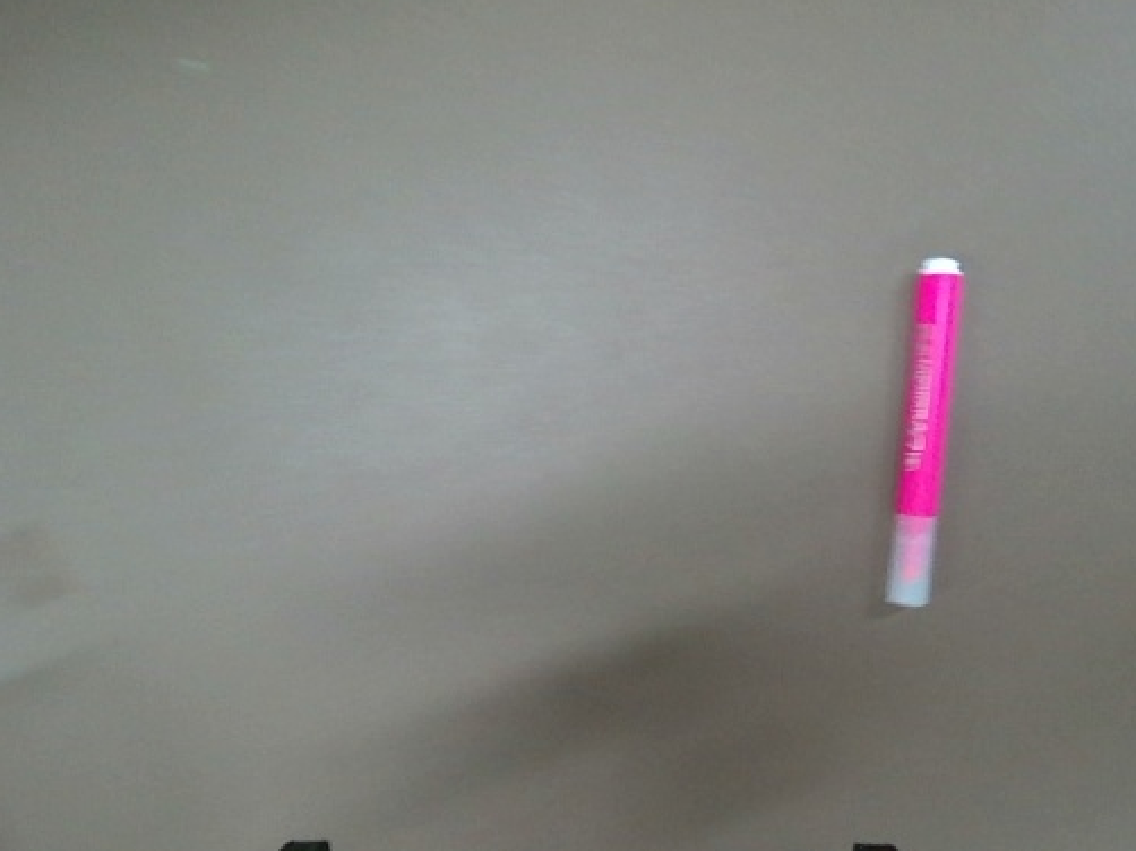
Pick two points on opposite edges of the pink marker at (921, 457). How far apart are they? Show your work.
Actual size ≈ 13.4 cm
Opposite edges: (906, 605), (943, 259)
Size in the image = √((943 - 906)² + (605 - 259)²) = 348 px
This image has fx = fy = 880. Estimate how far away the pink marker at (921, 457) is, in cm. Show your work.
Depth = focal length × actual size / size in the image = 880 × 13.4 / 348 = 33.9 cm
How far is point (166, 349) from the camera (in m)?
0.316
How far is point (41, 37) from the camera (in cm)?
30.0
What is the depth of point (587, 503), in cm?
33.6
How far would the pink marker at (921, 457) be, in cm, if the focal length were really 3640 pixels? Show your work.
Depth = focal length × actual size / size in the image = 3640 × 13.4 / 348 = 140.2 cm
